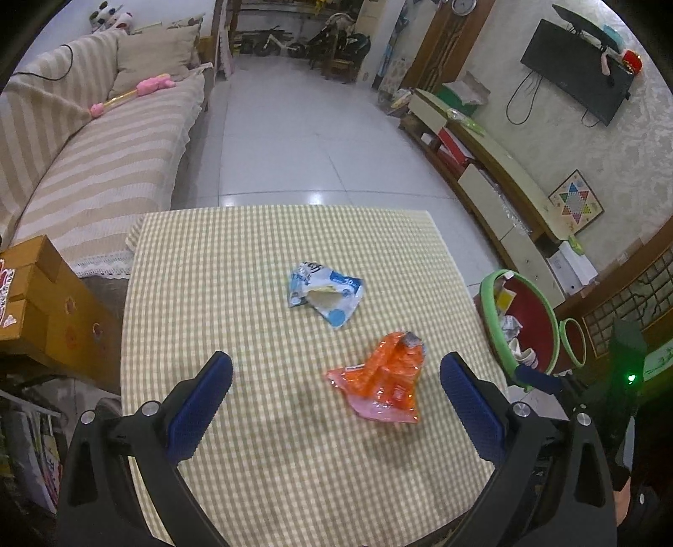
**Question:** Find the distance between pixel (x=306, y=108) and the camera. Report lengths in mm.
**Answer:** About 1659 millimeters.

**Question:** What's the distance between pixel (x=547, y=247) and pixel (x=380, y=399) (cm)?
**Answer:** About 129.7 centimeters apart.

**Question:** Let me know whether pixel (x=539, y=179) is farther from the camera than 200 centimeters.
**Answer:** Nope

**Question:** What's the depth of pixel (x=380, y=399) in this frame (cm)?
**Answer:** 26.9 centimeters from the camera.

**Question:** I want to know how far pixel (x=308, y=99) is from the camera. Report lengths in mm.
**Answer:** Close to 1801 millimeters.

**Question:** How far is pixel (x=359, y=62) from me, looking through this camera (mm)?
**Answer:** Approximately 2168 millimeters.

